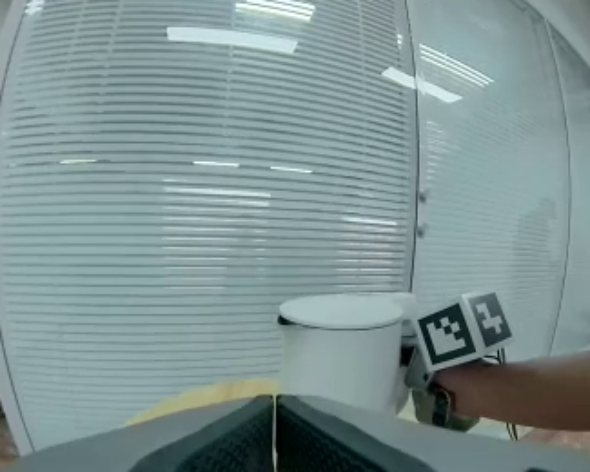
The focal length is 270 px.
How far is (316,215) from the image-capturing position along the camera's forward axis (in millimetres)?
690

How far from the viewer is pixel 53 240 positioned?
19.04 inches

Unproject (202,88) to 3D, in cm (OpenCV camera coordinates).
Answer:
(-21.3, -35.5, 59.2)

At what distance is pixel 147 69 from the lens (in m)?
0.55

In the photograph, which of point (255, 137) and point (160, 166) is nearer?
point (160, 166)

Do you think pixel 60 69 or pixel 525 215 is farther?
pixel 525 215

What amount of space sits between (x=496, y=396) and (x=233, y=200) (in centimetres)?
58.7

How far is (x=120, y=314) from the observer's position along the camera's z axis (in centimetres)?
53.8

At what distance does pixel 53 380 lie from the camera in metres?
0.47

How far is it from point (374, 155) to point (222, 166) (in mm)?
411

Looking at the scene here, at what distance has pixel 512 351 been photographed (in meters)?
0.99

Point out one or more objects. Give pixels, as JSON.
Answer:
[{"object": "kettle", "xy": [342, 354]}]

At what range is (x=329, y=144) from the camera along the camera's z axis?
697mm

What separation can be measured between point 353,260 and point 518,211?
31.04 inches

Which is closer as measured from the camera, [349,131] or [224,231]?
[224,231]

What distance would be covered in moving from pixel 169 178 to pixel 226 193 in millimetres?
132

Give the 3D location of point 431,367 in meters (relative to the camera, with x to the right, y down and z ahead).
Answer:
(0.142, 0.132, 0.248)

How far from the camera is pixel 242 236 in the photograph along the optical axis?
63.1 centimetres
